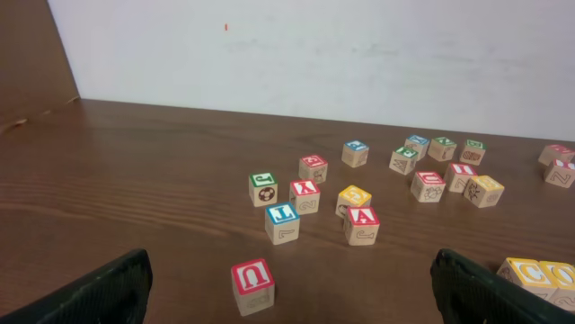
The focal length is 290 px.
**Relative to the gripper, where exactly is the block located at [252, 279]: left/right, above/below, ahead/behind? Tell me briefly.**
Roughly 30 millimeters left, 124 millimeters down and 106 millimeters forward.

